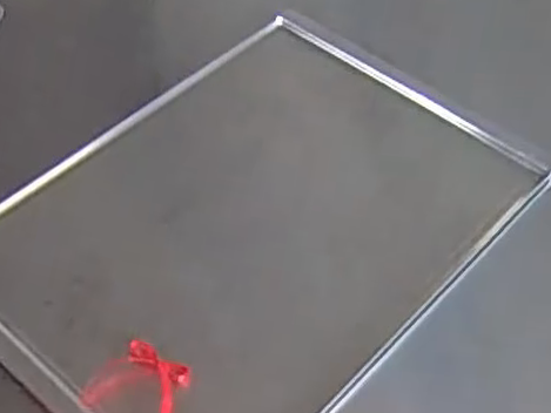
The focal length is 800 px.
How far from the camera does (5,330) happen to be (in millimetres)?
600

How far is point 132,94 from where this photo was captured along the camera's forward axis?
82.1 centimetres

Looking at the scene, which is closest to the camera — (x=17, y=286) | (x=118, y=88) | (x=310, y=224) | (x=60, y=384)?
(x=60, y=384)

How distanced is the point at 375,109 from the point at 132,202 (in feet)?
0.813

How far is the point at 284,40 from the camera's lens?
825 mm

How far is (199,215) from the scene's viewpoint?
0.688 metres

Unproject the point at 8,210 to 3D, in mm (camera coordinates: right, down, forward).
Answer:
(-224, 4, 672)

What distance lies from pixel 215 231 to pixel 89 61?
249 millimetres

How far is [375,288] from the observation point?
652mm

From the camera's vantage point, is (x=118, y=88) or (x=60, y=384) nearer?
(x=60, y=384)

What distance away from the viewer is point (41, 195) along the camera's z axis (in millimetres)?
683

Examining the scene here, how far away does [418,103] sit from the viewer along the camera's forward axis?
76.9cm

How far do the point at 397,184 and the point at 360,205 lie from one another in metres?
0.042

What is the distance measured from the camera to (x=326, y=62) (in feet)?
2.633

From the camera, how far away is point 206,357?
1.983 feet

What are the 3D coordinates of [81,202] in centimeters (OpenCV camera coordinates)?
(-16.5, -0.3, 68.2)

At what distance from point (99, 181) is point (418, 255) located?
0.283 metres

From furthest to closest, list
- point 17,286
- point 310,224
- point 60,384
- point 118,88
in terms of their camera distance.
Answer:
point 118,88, point 310,224, point 17,286, point 60,384

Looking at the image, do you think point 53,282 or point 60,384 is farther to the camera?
point 53,282

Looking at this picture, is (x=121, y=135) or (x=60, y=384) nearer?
(x=60, y=384)

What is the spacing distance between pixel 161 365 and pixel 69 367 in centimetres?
6.7

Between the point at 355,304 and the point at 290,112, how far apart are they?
0.212 meters

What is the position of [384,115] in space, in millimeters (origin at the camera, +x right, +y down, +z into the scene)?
(104, -86, 759)
